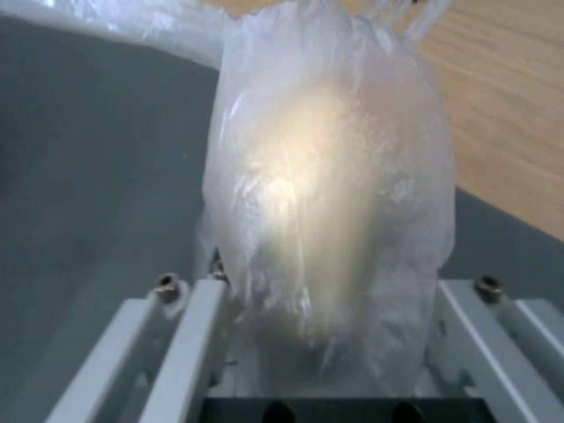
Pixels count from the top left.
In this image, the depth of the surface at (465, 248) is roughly fourteen centimetres.
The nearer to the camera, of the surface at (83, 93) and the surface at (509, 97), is the surface at (83, 93).
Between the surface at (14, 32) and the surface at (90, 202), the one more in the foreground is the surface at (90, 202).
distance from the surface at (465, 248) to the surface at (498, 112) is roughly nine centimetres
